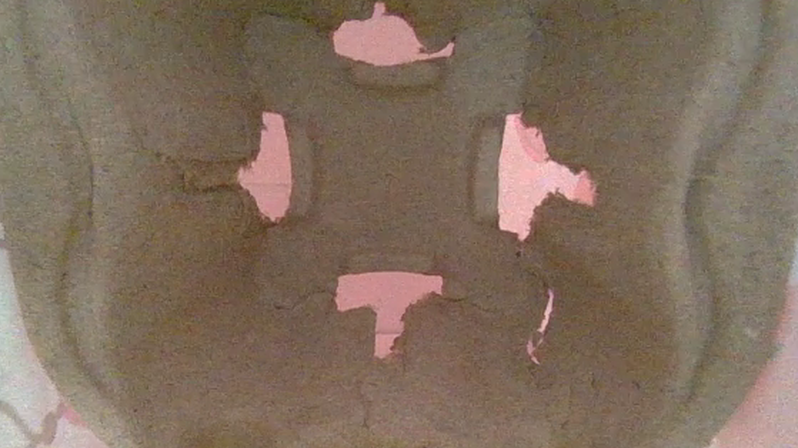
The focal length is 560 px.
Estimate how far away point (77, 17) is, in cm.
6.7
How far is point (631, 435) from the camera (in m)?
0.081
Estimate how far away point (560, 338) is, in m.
0.091
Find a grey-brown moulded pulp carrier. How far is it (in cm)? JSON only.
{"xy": [366, 236], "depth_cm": 9.3}
